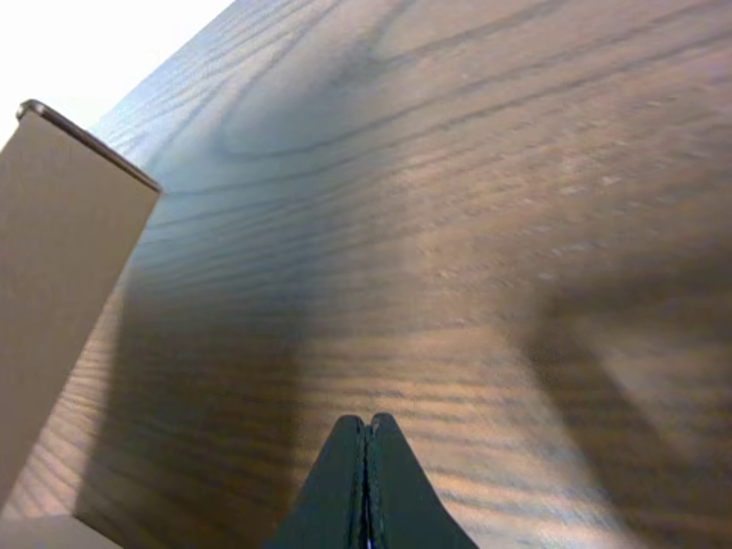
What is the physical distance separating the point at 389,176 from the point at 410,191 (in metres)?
0.013

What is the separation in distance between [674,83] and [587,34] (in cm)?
3.1

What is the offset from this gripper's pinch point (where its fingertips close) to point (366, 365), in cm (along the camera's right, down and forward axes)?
(0.1, -0.5, 6.8)

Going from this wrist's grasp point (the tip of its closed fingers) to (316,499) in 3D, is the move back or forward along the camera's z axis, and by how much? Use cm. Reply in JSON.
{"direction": "back", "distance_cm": 3.0}

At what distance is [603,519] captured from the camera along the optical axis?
4.21 inches

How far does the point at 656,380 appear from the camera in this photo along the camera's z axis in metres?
0.107

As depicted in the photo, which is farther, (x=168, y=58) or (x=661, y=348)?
(x=168, y=58)

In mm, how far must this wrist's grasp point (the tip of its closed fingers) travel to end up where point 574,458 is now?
53

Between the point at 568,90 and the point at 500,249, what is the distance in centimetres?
4.8

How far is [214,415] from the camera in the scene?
214 millimetres

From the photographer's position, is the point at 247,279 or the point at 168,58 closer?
the point at 247,279

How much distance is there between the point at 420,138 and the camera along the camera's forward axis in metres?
0.171

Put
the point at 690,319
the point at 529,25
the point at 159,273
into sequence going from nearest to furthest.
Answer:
the point at 690,319
the point at 529,25
the point at 159,273

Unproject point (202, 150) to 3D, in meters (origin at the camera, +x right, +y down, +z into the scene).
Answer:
(-0.096, -0.073, 0.287)

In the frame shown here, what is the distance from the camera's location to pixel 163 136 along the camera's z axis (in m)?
0.332

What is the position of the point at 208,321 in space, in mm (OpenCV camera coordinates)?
(-75, 22, 236)

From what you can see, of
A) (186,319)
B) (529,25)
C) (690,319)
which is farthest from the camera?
(186,319)

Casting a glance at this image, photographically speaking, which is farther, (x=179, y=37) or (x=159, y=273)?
(x=179, y=37)

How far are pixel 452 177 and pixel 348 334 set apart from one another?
0.207 feet

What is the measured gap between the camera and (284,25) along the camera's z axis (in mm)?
257

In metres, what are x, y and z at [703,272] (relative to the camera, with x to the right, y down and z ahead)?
(0.072, 0.000, 0.105)

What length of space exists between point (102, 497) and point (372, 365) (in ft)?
0.665

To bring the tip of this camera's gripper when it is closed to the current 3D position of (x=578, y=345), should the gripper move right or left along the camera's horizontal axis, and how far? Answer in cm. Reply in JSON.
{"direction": "right", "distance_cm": 5.2}

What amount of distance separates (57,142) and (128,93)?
332 mm

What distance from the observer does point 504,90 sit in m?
0.152

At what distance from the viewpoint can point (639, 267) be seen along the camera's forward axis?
0.114 metres

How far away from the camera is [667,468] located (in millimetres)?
101
